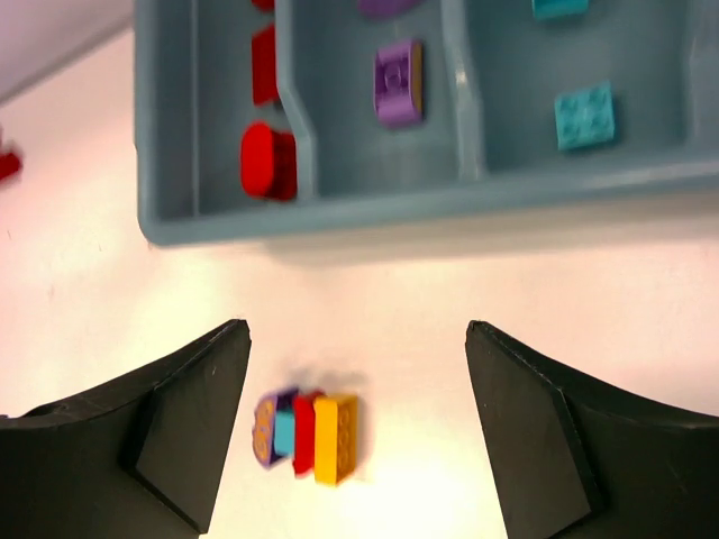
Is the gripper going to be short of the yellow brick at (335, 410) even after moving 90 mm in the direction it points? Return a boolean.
False
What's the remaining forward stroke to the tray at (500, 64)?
8.8 in ahead.
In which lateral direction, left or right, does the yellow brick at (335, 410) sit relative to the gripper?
The yellow brick at (335, 410)? left.
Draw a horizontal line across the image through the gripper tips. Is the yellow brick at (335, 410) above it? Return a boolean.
False.
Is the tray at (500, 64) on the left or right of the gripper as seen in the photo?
Right, as far as I can tell.
